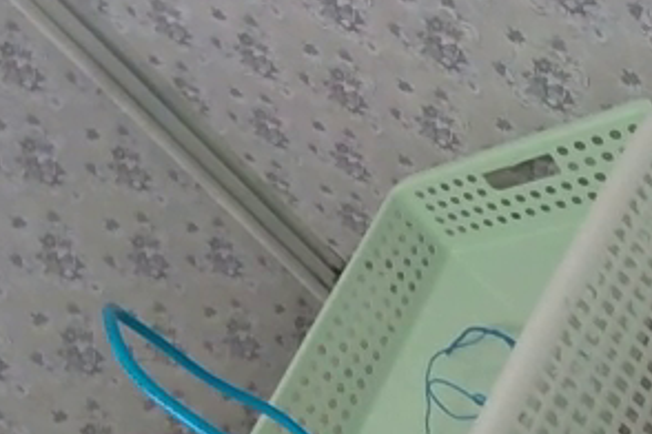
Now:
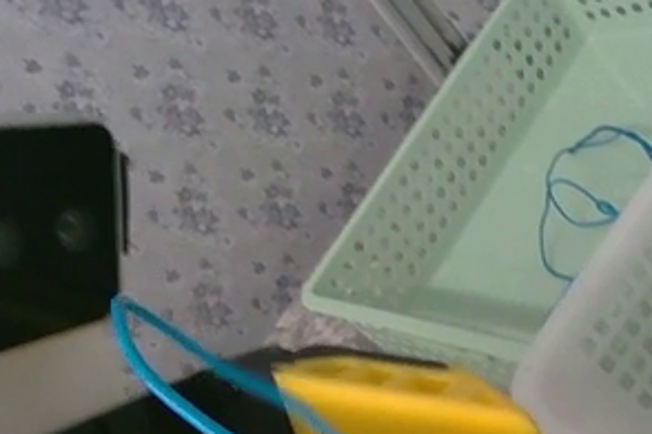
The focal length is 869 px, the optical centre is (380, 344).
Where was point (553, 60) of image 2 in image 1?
[422, 274]
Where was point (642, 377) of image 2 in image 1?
out of view
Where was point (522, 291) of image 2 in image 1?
out of view
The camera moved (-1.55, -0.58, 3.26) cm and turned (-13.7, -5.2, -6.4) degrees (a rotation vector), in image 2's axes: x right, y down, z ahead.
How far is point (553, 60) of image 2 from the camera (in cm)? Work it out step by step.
Match in image 1: (422, 274)
Lens distortion: small
With the camera's turn undone = (422, 274) rotated by (13.7, 5.2, 6.4) degrees = (526, 65)
Parallax in x = 526 − 553 = -27 px
Pixels from centre = 526 − 380 = 146 px
Depth = (focal length × move right − pixels from centre × move ahead) ÷ parallax = (869 × (-1.55) − 146 × 3.26) ÷ (-27) = (-1346.95 − 475.96) ÷ (-27) = -1822.91 ÷ (-27) = 67.5 cm
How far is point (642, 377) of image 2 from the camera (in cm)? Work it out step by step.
Match in image 1: out of view, so can't triangulate
Depth ≈ 39.7 cm
